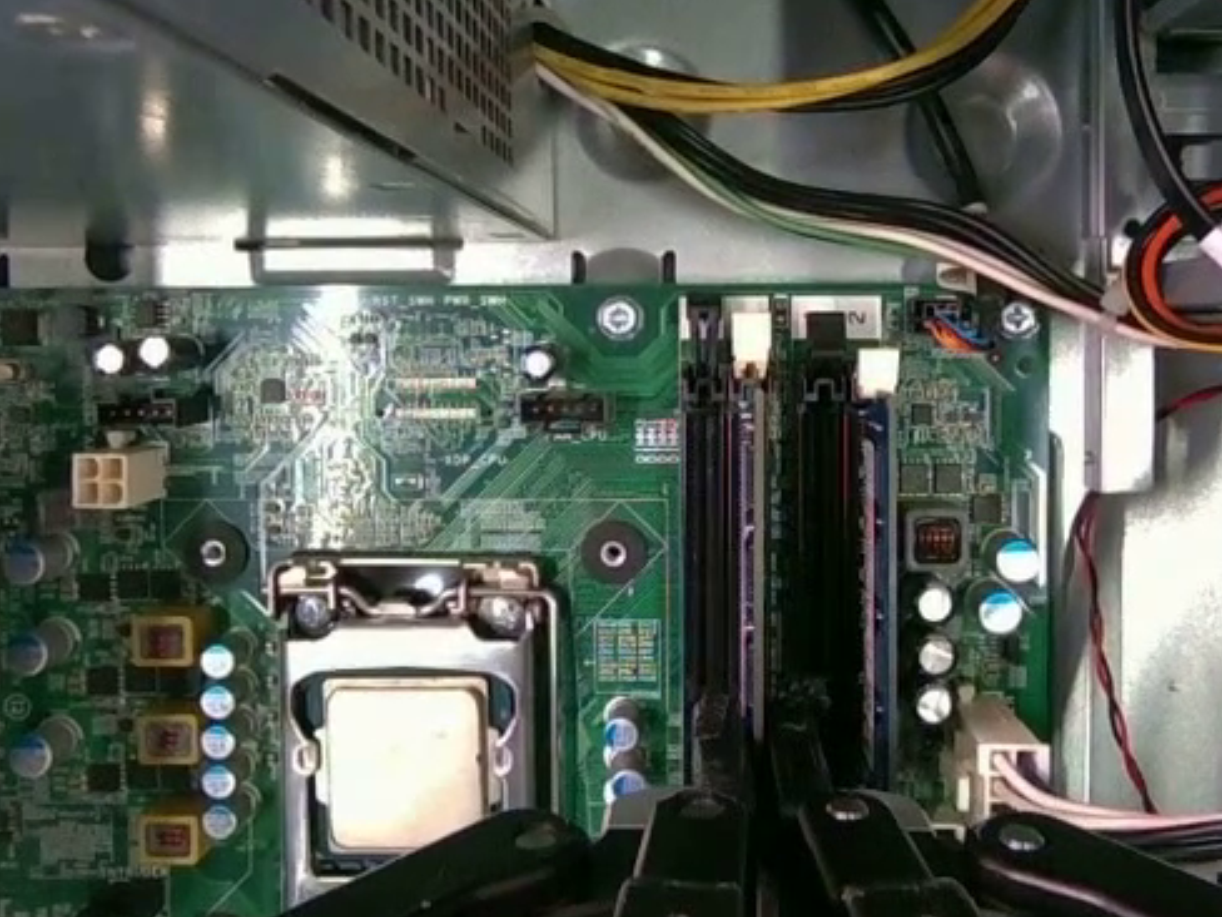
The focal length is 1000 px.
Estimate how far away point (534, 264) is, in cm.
19.0
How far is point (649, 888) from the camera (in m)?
0.09
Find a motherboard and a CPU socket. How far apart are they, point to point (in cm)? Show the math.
Motherboard: at (286, 582), depth ≈ 18.2 cm
CPU socket: at (421, 662), depth ≈ 17.9 cm
Gap in the image plane ≈ 2.9 cm
Depth gap = 18.2 − 17.9 = 0.3 cm
Distance = √(gap in the image plane² + depth gap²) = √(2.9² + 0.3²) = 2.9 cm
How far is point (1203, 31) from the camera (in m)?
0.18
